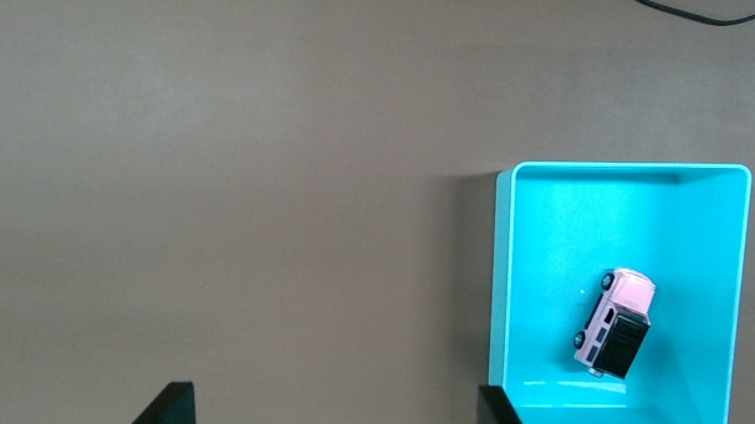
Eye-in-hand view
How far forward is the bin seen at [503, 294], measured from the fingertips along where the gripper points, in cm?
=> It's 30.1 cm.
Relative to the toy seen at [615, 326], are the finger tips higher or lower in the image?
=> The finger tips are lower in the image.
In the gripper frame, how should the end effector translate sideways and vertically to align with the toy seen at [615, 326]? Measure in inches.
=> It's 10.8 in to the right and 3.7 in down.
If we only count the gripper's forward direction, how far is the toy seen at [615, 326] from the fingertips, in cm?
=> 33.9 cm or so.
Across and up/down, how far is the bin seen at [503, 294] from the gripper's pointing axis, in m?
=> The in-plane displacement from the gripper axis to the bin seen at [503, 294] amounts to 0.141 m to the right and 0.047 m down.
